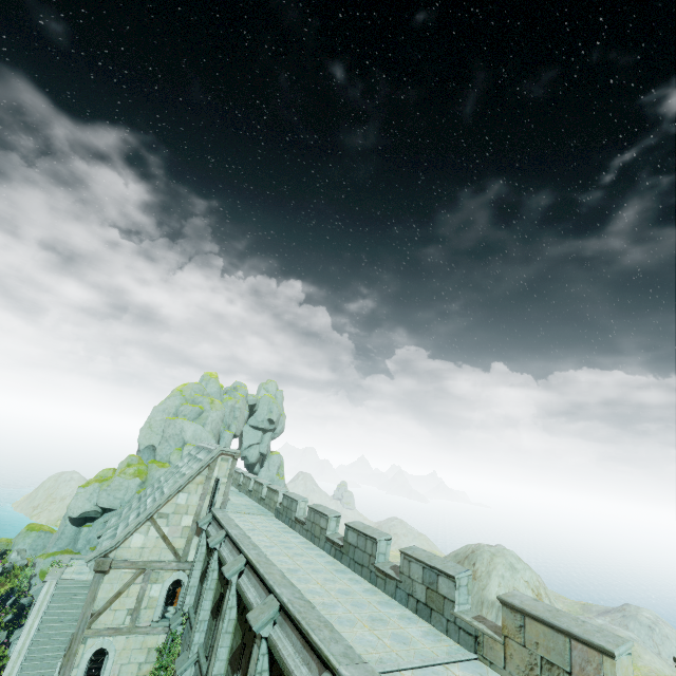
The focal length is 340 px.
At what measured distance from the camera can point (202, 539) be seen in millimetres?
18234

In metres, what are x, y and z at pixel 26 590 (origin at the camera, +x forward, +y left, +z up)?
(26.78, 24.65, -20.04)

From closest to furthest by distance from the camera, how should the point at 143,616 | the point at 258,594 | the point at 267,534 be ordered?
the point at 258,594, the point at 267,534, the point at 143,616

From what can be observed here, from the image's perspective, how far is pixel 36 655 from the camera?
18.6 meters

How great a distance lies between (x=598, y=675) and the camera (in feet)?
19.8

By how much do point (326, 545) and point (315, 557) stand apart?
3.71 feet

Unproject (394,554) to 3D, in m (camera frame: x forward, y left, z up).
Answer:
(70.75, -11.83, -45.21)

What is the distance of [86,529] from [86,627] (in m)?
17.2

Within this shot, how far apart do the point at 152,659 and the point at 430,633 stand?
16360 millimetres

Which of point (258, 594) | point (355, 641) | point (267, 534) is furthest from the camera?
point (267, 534)

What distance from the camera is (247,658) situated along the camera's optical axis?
10211 mm

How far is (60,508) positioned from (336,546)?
79.8 m

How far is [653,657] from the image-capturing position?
39.9 meters

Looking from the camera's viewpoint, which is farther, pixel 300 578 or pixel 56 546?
pixel 56 546

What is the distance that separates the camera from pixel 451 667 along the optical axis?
24.3ft

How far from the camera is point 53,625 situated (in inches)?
784

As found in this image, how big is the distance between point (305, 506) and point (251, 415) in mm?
37017

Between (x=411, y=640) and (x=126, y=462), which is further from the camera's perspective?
(x=126, y=462)

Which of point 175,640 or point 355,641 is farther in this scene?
point 175,640

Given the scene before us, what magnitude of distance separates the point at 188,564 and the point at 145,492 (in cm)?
833

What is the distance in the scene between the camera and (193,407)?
117ft

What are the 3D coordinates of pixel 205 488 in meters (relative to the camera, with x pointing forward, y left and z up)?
(19.50, 7.65, -8.68)

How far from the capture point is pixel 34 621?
19.6 meters
